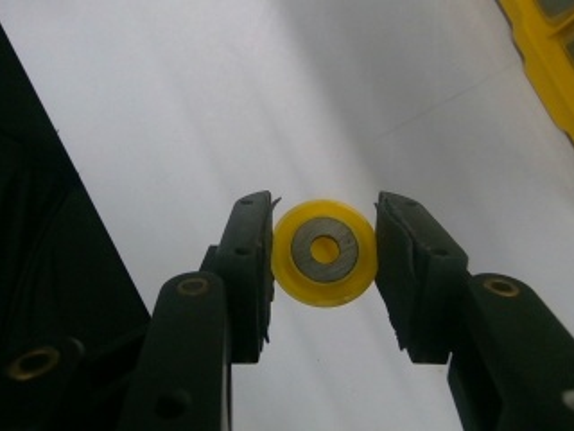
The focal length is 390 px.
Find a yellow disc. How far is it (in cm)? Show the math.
Pixel: (332, 291)
Edges: (324, 200), (324, 306)
Span in pixels = 306 − 200 = 106 px
Actual span ≈ 2.4 cm
Depth = focal length × actual span ÷ span in pixels = 390 × 2.4 ÷ 106 = 8.8 cm
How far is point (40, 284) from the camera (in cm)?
35.8
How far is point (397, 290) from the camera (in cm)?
8.3
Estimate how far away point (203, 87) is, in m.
0.298
